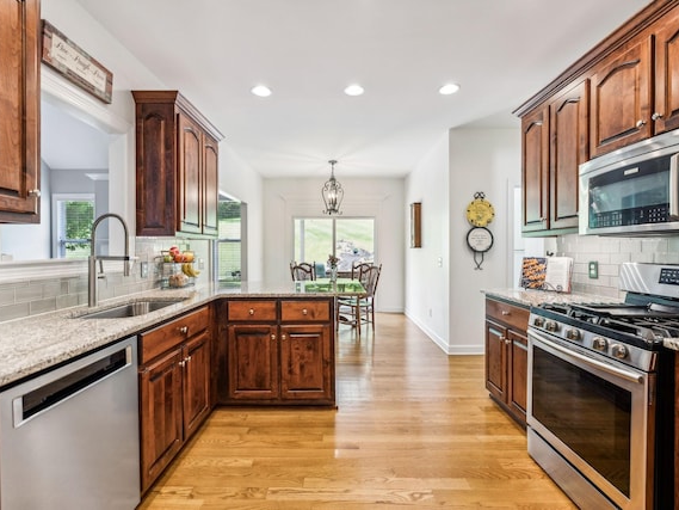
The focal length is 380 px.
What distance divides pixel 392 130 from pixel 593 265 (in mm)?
2613

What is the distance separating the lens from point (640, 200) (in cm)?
186

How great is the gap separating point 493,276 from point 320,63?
296 cm

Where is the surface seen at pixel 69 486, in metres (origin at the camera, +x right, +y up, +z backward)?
(-0.91, -0.78, -1.27)

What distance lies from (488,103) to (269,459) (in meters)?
3.48

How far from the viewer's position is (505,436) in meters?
2.49

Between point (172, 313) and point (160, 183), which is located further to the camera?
point (160, 183)

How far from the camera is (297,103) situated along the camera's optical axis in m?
3.59

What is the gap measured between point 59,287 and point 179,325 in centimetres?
65

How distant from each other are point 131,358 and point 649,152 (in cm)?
256

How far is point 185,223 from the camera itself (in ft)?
9.14

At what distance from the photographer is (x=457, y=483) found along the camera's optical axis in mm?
2005

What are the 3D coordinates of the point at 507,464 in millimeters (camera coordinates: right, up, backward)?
(961, -1194, -2178)

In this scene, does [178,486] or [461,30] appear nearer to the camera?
[178,486]

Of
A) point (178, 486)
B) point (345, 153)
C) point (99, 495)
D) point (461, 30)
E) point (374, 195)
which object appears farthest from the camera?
point (374, 195)

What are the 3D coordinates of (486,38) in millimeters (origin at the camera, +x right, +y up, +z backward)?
(964, 1420, -2504)

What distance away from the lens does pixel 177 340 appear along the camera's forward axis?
2.12 metres

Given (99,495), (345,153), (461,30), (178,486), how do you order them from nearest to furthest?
1. (99,495)
2. (178,486)
3. (461,30)
4. (345,153)

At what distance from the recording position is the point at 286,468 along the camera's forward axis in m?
2.13

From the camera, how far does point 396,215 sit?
23.8 feet

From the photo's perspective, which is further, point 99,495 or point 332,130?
point 332,130

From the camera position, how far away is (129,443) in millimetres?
1636

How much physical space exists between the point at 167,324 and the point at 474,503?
178 centimetres
